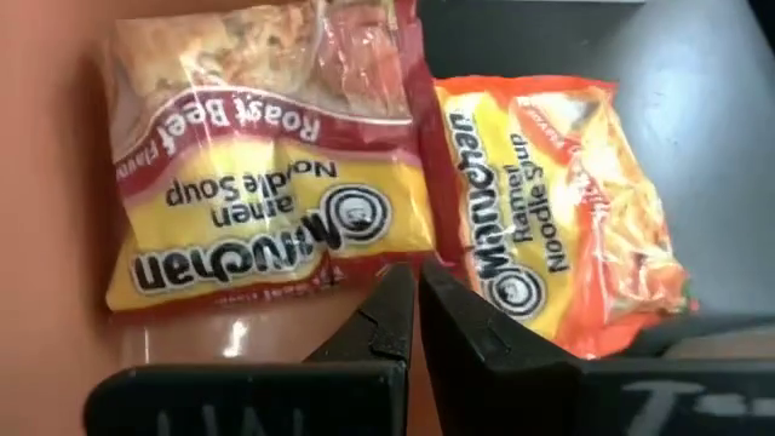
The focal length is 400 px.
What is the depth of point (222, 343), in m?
0.154
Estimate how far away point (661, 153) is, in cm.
23.4
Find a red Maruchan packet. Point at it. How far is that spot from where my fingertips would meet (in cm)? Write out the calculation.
Where the fingertips would meet: pixel (423, 284), depth ≈ 10.9 cm
Red Maruchan packet: pixel (268, 116), depth ≈ 12.9 cm
Ahead = object depth − fingertip depth = 12.9 − 10.9 = 2.0 cm
Right of the fingertips ≈ -4.9 cm
Down from the fingertips ≈ -5.1 cm
Straight-line distance = √(ahead² + right² + down²) = √(2.0² + (-4.9)² + (-5.1)²) = 7.3 cm
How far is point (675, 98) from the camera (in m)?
0.252
